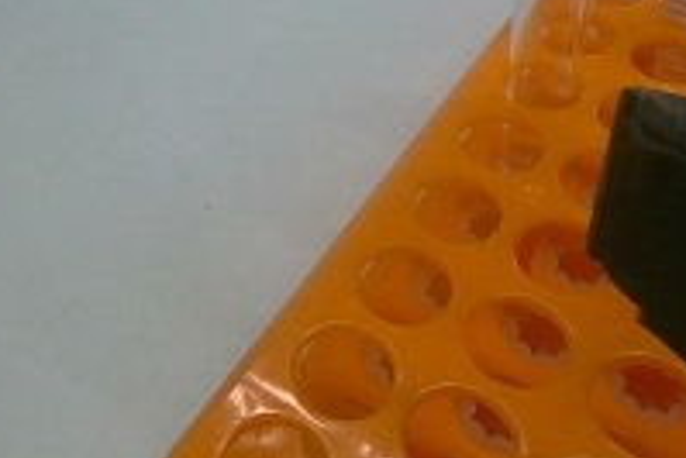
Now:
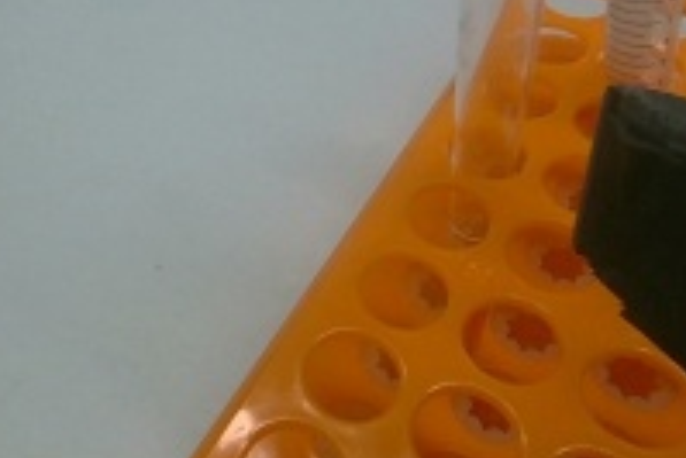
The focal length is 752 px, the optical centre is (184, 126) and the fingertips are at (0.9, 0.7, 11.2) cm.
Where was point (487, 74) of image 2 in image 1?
[545, 12]
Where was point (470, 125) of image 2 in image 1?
[525, 61]
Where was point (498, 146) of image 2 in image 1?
[553, 81]
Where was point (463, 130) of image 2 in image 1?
[518, 65]
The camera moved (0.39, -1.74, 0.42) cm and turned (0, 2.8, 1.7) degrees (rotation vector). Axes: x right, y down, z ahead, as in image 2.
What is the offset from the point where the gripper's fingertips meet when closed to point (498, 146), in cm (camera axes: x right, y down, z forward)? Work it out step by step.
Match in image 1: (553, 81)
Lens distortion: small
Corrected for the turn = (553, 81) rotated by (0, -2.8, -1.7) degrees = (507, 72)
Disparity in y = 72 - 146 = -74 px
Pixels from centre = 72 - 126 = -54 px
Depth = (focal length × move down - pixels from centre × move ahead) / disparity = (752 × (-1.74) - (-54) × 0.42) / (-74) = (-1308.48 - (-22.68)) / (-74) = -1285.8 / (-74) = 17.4 cm
Right of the camera = (x - centre x) × depth / focal length = (498 - 184) × 17.4 / 752 = 7.3 cm
Down from the camera = (y - centre y) × depth / focal length = (146 - 126) × 17.4 / 752 = 0.5 cm
From the fingertips = (right, down, depth) - fingertips = (7.3, 0.5, 17.4) - (0.9, 0.7, 11.2) = (6.4, -0.2, 6.2) cm
Between the fingers? no
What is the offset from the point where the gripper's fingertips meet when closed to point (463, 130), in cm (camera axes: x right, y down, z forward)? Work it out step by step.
Match in image 1: (518, 65)
Lens distortion: small
Corrected for the turn = (518, 65) rotated by (0, -2.8, -1.7) degrees = (473, 57)
Disparity in y = 57 - 130 = -73 px
Pixels from centre = 57 - 126 = -69 px
Depth = (focal length × move down - pixels from centre × move ahead) / disparity = (752 × (-1.74) - (-69) × 0.42) / (-73) = (-1308.48 - (-28.98)) / (-73) = -1279.5 / (-73) = 17.5 cm
Right of the camera = (x - centre x) × depth / focal length = (463 - 184) × 17.5 / 752 = 6.5 cm
Down from the camera = (y - centre y) × depth / focal length = (130 - 126) × 17.5 / 752 = 0.1 cm
From the fingertips = (right, down, depth) - fingertips = (6.5, 0.1, 17.5) - (0.9, 0.7, 11.2) = (5.6, -0.6, 6.3) cm
Between the fingers? no
